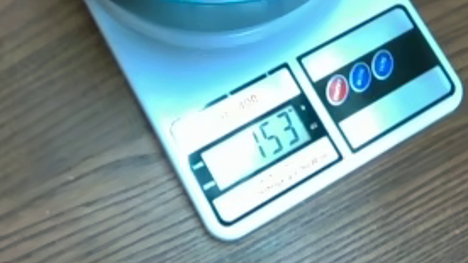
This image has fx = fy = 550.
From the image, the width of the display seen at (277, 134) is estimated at 2 centimetres.
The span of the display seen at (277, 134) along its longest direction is 5 centimetres.
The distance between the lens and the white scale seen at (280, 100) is 27 centimetres.
